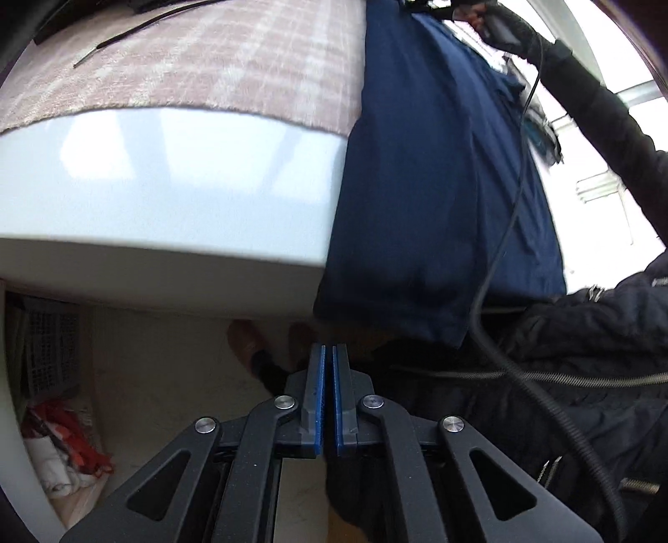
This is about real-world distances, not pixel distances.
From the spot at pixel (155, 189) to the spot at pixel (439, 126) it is 0.206m.
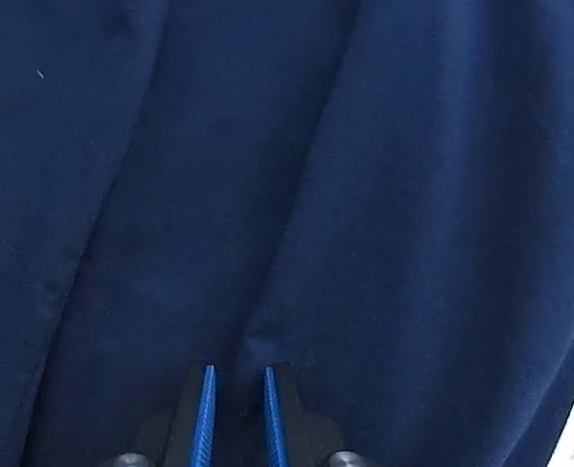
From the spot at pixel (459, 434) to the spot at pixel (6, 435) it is 0.136m.
